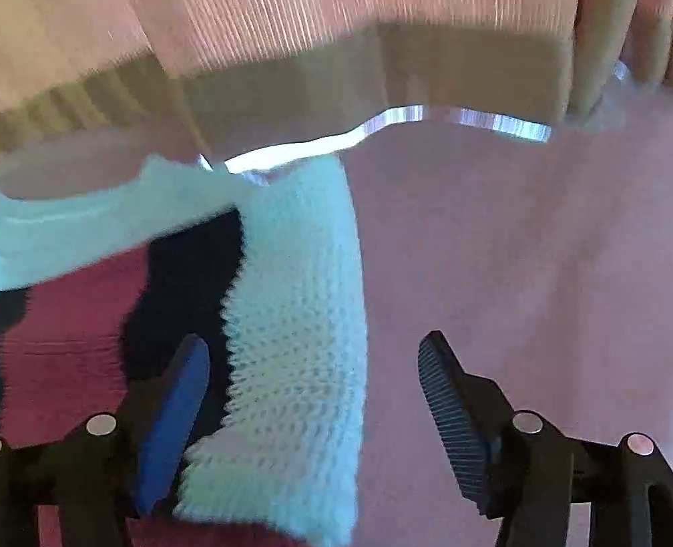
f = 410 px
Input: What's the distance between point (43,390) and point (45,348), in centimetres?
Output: 2.6
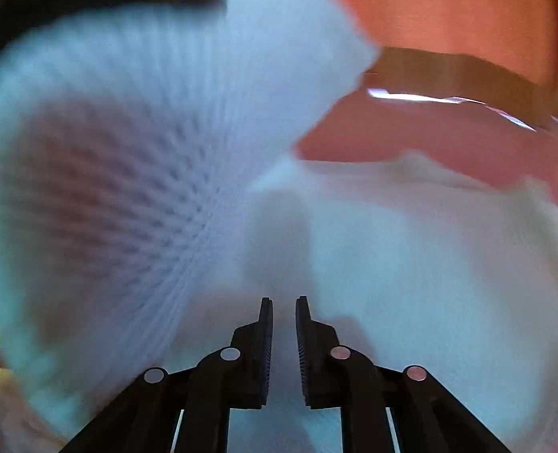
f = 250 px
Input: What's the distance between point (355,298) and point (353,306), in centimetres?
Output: 0.6
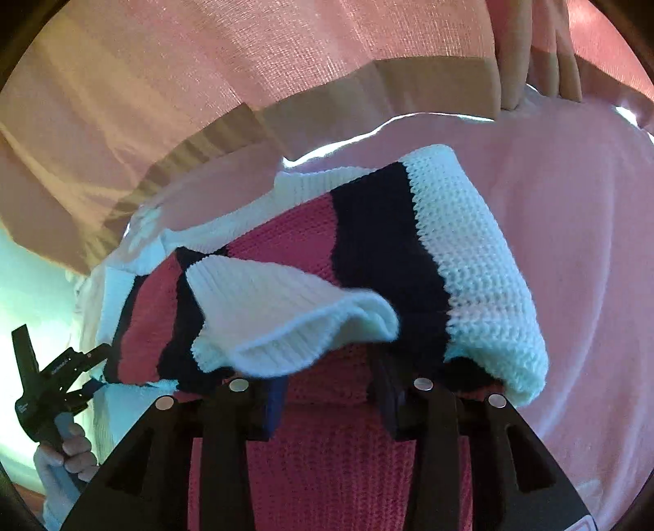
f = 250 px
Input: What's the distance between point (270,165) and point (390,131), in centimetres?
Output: 14.5
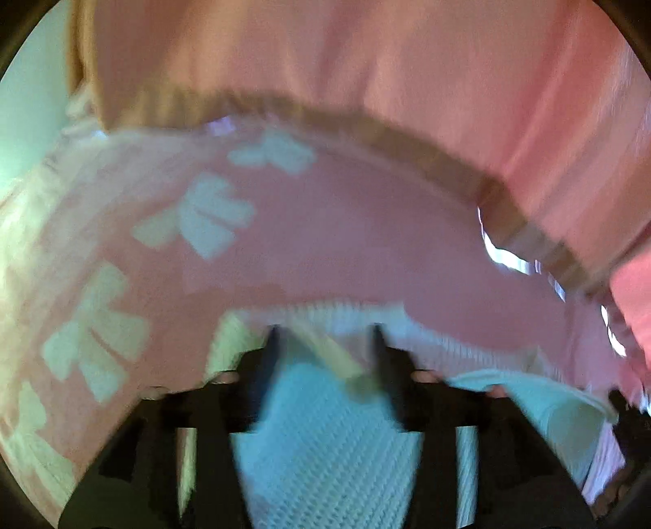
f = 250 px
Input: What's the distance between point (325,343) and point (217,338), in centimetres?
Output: 7.0
